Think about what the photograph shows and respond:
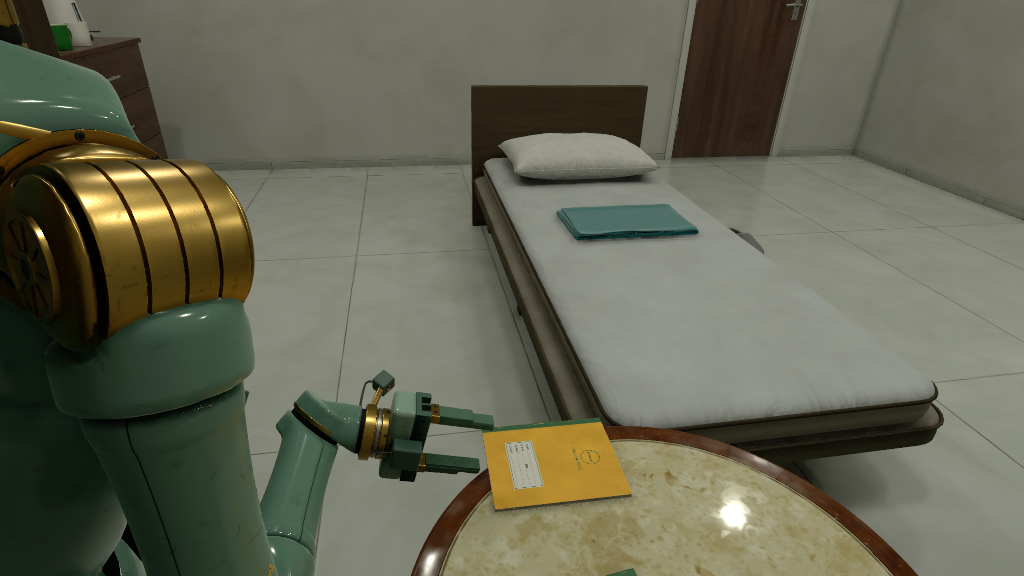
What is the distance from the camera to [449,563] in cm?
65.6

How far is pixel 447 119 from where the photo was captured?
145.67 inches

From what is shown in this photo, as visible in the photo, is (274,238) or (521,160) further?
(274,238)

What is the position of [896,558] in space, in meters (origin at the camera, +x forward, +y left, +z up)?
(0.678, -0.460, -0.324)

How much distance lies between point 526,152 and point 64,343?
7.011ft

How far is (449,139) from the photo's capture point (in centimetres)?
376.3

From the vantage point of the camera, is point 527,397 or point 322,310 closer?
point 527,397

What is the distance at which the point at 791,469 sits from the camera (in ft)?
4.828

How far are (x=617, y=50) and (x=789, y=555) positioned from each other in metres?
3.561

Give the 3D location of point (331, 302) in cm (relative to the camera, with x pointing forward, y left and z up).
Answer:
(216.5, 69.0, -5.5)

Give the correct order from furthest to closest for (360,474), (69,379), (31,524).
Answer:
(360,474) > (31,524) > (69,379)

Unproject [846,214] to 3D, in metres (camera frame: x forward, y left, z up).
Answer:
(3.187, -1.882, 0.414)

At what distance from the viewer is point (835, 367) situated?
49.34 inches

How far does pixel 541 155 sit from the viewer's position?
230.6 centimetres

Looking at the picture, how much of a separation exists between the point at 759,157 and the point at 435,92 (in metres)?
2.432

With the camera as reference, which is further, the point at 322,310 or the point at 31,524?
the point at 322,310

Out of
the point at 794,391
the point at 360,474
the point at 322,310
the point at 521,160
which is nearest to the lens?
the point at 794,391

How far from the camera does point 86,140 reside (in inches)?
13.50

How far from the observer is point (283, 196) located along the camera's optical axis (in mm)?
3196

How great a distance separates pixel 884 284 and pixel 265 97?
345.2 centimetres

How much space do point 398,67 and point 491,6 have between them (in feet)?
2.214

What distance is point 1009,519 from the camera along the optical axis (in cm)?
134.9

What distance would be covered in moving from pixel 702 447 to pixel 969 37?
3986 millimetres
